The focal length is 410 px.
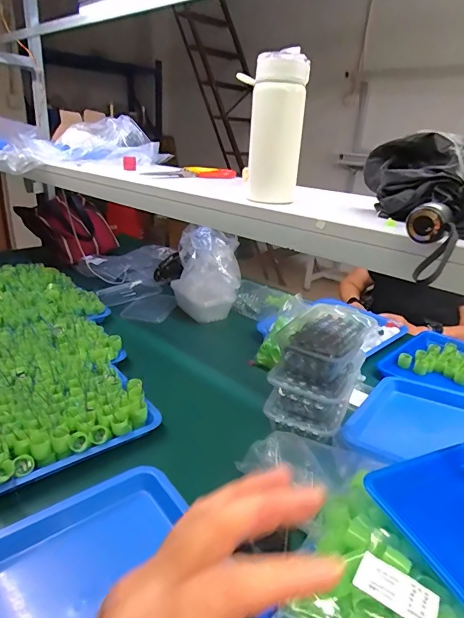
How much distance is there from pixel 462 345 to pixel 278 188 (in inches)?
31.16

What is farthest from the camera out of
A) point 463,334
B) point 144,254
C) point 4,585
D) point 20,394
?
point 144,254

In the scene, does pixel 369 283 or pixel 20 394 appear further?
pixel 369 283

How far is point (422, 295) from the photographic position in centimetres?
162.7

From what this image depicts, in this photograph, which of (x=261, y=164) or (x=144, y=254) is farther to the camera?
(x=144, y=254)

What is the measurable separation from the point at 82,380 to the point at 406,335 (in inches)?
33.71

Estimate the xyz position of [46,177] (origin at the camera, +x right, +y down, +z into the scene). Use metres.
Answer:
(-0.469, -0.333, 1.026)

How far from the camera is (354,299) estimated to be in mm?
1628

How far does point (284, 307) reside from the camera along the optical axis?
1.06 metres

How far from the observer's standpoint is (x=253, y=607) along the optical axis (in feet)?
0.46

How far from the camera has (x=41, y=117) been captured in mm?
1395

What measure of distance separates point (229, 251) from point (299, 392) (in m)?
0.64

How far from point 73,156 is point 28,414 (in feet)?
2.00

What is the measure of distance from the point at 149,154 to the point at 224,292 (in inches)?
17.13

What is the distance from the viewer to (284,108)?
0.55 metres

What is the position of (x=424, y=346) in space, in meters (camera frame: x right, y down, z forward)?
(0.532, 0.103, 1.119)

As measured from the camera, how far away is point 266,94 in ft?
1.78

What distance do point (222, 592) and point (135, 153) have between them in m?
1.06

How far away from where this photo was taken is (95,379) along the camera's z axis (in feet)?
2.64

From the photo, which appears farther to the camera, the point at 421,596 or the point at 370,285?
the point at 370,285

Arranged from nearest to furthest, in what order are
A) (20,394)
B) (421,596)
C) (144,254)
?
(421,596) → (20,394) → (144,254)

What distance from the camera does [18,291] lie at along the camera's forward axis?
1.17 metres

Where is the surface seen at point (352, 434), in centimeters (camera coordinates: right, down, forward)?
(21.7, 22.6, 72.6)
